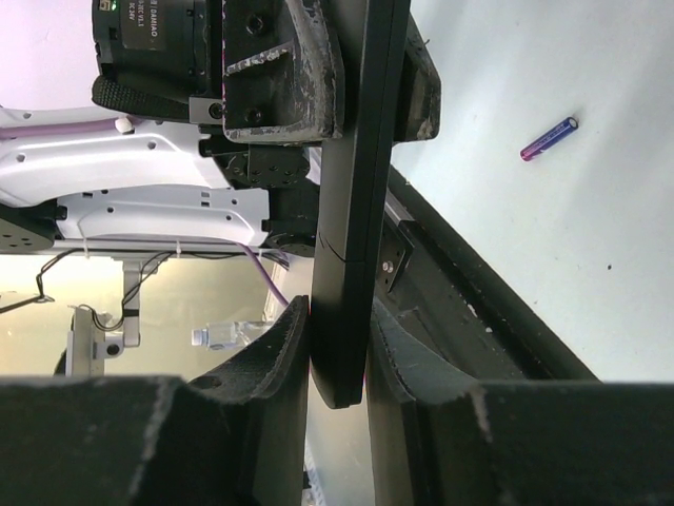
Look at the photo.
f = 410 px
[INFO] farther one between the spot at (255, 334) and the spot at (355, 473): The spot at (255, 334)
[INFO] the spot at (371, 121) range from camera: 3 inches
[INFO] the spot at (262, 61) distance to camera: 5 inches
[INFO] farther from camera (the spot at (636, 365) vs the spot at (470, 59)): The spot at (470, 59)
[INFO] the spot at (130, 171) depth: 12 inches
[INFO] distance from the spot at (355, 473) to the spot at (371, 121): 23 inches
